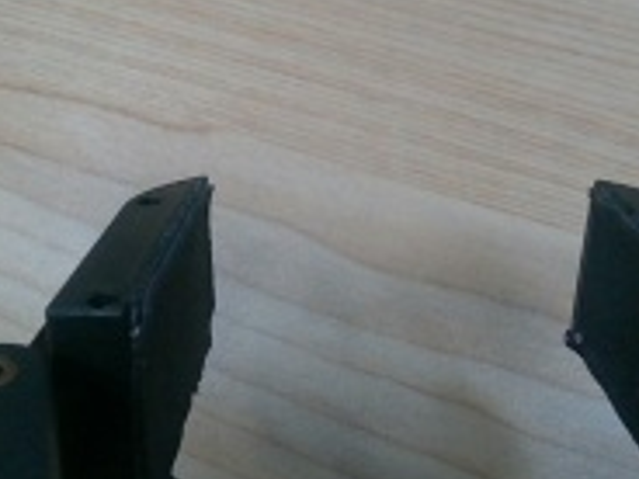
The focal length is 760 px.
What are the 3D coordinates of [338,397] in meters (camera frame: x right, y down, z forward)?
(0.003, 0.025, 0.122)

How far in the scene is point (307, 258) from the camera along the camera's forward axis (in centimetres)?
13.5

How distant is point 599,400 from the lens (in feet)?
0.406

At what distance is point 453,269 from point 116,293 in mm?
77

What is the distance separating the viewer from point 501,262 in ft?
0.447

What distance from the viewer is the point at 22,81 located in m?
0.154

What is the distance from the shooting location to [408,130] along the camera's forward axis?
0.151 m

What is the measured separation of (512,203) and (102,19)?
0.317 feet

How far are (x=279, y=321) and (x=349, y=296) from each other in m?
0.013

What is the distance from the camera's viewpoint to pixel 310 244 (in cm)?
13.7

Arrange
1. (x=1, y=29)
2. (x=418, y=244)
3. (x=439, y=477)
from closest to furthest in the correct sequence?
1. (x=439, y=477)
2. (x=418, y=244)
3. (x=1, y=29)

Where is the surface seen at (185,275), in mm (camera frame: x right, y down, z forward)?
(-15, 4, 87)

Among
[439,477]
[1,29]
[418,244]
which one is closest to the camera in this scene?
[439,477]

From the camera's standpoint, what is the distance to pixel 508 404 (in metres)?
0.123

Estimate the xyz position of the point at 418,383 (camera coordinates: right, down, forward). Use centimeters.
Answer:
(1.6, 2.3, 12.4)

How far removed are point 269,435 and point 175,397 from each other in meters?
0.040

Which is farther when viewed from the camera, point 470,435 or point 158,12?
point 158,12

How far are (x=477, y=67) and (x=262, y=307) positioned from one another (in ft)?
0.237

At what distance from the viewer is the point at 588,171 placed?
14.8cm

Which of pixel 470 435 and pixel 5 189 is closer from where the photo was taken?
pixel 470 435

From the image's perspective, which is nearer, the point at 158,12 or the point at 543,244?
the point at 543,244

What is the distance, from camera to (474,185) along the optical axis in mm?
145

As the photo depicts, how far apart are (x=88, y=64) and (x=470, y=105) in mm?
80
